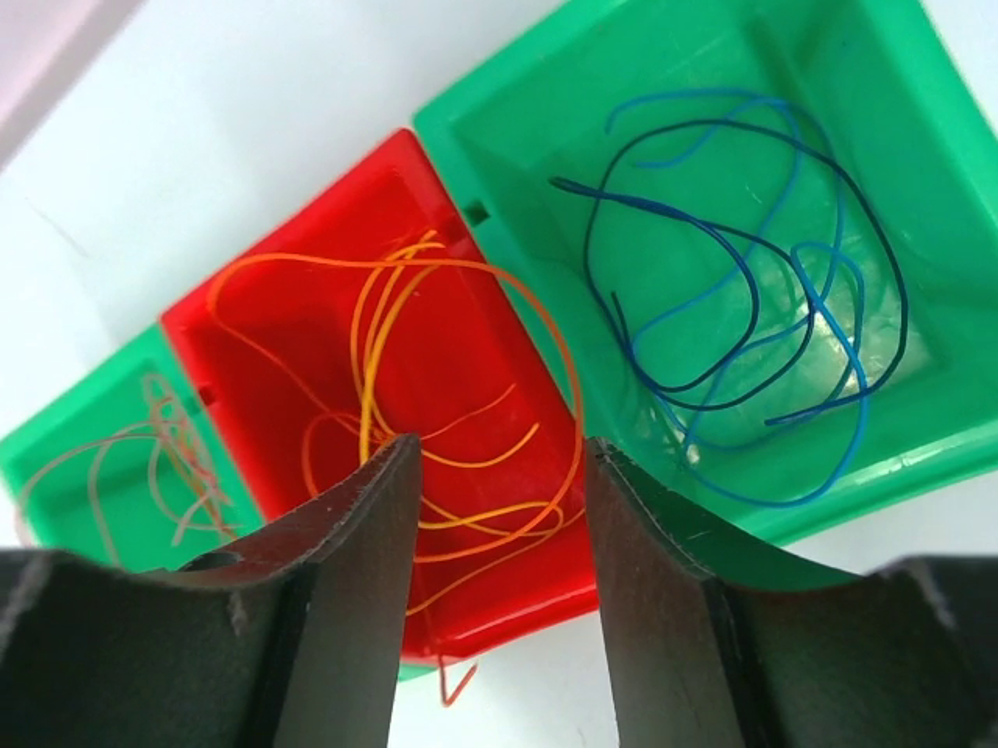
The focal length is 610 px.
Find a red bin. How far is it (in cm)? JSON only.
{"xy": [499, 600], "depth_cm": 24.3}
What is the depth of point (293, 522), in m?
0.09
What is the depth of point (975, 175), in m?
0.14
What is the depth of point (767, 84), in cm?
21.2
